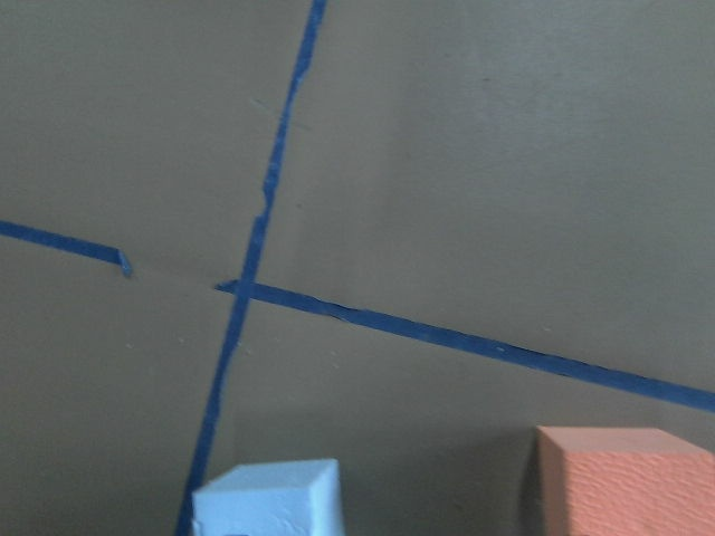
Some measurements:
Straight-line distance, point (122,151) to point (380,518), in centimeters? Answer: Approximately 28.4cm.
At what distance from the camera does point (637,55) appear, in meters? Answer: Depth: 0.298m.
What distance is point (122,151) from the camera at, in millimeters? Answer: The depth is 347mm.
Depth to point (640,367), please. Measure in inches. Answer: Somewhere near 10.9in.
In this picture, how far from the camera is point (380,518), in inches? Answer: 11.4in or so.
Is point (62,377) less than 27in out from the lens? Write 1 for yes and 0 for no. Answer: 1
